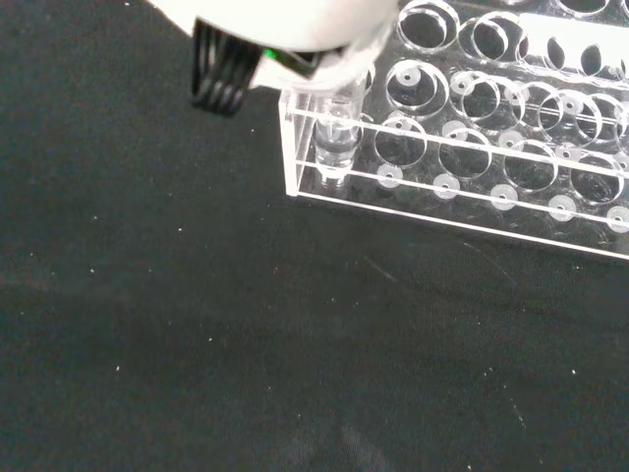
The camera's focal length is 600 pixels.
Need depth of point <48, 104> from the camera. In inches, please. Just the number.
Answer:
10.4
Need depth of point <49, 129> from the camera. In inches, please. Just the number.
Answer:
10.2
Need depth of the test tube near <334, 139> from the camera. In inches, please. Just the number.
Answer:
8.5
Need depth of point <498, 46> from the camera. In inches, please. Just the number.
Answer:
8.5
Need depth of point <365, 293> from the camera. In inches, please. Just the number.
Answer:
9.5
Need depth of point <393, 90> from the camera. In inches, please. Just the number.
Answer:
8.6
